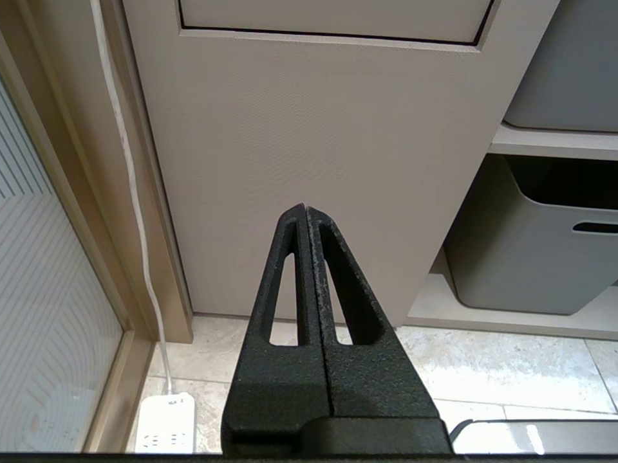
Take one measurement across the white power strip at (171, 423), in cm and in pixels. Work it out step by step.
Real size ≈ 9.6 cm
Opposite edges: (138, 423), (194, 423)
Apparent size = 194 - 138 = 56 px
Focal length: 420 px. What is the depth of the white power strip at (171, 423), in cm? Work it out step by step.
Distance from the camera = focal length · real size / apparent size = 420 · 9.6 / 56 = 72.0 cm
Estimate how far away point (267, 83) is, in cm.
46.5
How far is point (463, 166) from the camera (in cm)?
52.4
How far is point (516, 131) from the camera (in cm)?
52.6
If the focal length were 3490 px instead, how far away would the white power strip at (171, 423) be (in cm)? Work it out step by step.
Distance from the camera = focal length · real size / apparent size = 3490 · 9.6 / 56 = 598.3 cm
